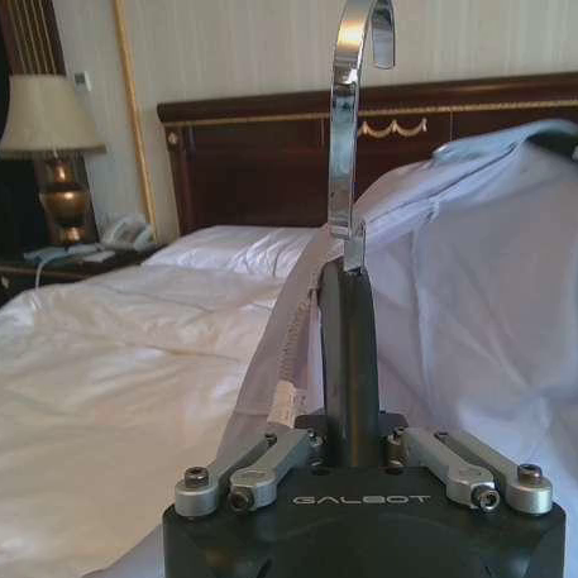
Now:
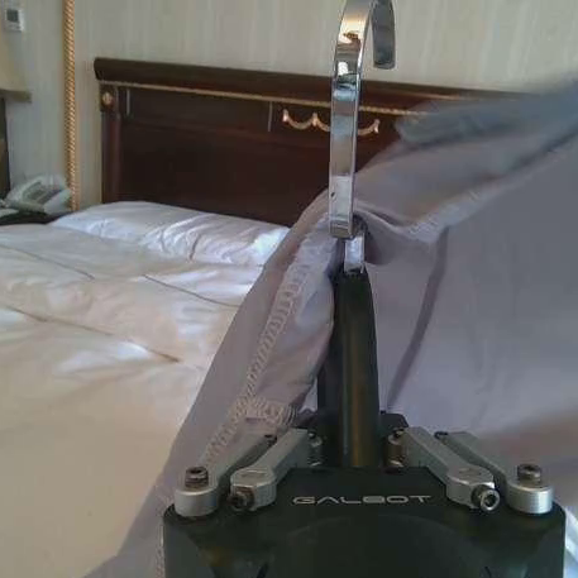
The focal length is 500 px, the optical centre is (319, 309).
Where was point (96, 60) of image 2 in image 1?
[158, 105]
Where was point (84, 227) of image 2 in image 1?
[175, 260]
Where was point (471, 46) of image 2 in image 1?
[505, 35]
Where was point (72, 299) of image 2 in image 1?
[200, 332]
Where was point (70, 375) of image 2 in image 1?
[222, 397]
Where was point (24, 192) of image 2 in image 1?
[115, 234]
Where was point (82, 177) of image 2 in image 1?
[160, 213]
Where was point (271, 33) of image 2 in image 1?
[312, 55]
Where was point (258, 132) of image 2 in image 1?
[312, 148]
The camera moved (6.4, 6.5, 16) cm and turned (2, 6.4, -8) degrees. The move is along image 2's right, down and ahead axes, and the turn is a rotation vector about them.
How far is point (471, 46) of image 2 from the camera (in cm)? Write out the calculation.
Match in image 1: (505, 35)
Lens distortion: small
With the camera's turn undone = (505, 35) rotated by (-2, -6.4, 8) degrees = (474, 90)
Shift in y = 90 - 46 = 44 px
Pixels from centre = 90 - 309 = -219 px
Depth = (focal length * move down - pixels from centre * move ahead) / shift = (500 * 6.5 - (-219) * 16) / 44 = (3250 - (-3504)) / 44 = 6754 / 44 = 153.5 cm
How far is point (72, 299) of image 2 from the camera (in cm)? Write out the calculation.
Match in image 1: (200, 332)
Lens distortion: small
With the camera's turn undone = (200, 332) rotated by (-2, -6.4, 8) degrees = (136, 329)
Shift in x = 136 - 72 = 64 px
Pixels from centre = 136 - 319 = -183 px
Depth = (focal length * move right - pixels from centre * move ahead) / shift = (500 * 6.4 - (-183) * 16) / 64 = (3200 - (-2928)) / 64 = 6128 / 64 = 95.8 cm
